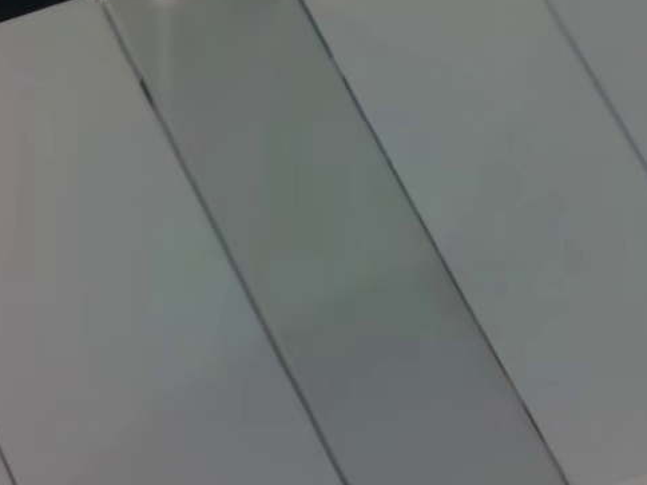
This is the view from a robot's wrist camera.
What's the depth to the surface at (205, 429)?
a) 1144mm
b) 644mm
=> a)
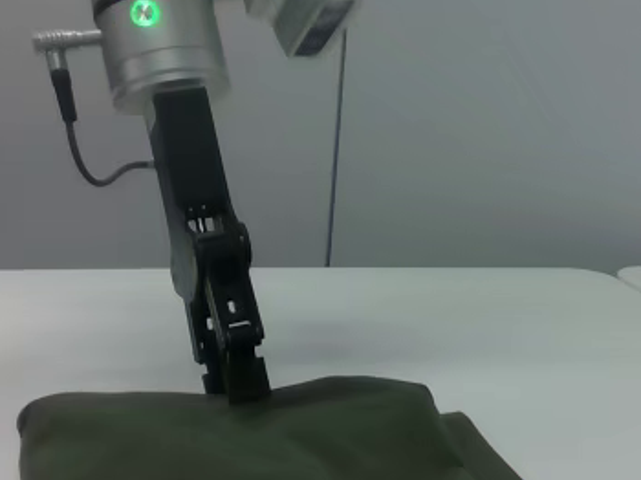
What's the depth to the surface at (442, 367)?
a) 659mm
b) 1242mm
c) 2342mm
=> a)
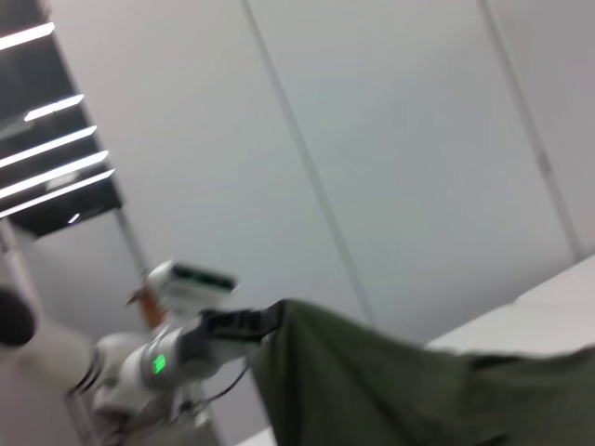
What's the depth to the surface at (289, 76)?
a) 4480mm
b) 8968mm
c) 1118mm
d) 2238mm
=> c)
